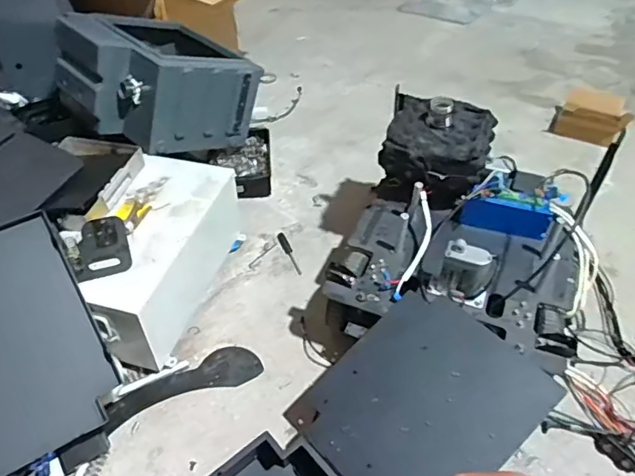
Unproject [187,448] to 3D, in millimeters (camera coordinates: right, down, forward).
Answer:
(-238, 384, 930)

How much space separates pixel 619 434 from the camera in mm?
938

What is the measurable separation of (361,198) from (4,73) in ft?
3.551

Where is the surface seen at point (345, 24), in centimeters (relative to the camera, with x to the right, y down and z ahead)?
(9.3, -73.9, 185.4)

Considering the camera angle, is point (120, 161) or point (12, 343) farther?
point (120, 161)

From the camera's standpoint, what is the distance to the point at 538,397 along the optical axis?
0.816m

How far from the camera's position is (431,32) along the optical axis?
1.822 m

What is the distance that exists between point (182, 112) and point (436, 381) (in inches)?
31.61

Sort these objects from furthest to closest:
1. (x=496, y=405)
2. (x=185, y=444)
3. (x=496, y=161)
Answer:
(x=496, y=161) > (x=185, y=444) > (x=496, y=405)

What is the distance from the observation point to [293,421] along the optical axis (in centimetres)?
96.9

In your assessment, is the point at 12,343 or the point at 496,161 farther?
the point at 496,161

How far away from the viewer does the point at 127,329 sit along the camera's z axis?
0.941 meters

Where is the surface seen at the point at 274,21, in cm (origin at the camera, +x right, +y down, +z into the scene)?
(-15.9, -77.2, 189.3)

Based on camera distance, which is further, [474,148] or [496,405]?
[474,148]

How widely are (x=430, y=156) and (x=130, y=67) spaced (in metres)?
0.695

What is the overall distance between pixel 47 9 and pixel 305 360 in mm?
1230

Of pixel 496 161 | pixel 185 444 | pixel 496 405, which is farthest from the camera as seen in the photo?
pixel 496 161

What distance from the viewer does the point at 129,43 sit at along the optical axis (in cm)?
115.2

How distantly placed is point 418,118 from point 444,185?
144mm

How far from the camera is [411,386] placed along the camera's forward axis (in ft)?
2.800

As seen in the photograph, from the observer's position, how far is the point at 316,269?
1.238m

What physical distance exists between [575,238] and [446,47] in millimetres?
1054

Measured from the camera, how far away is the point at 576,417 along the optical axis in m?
0.961
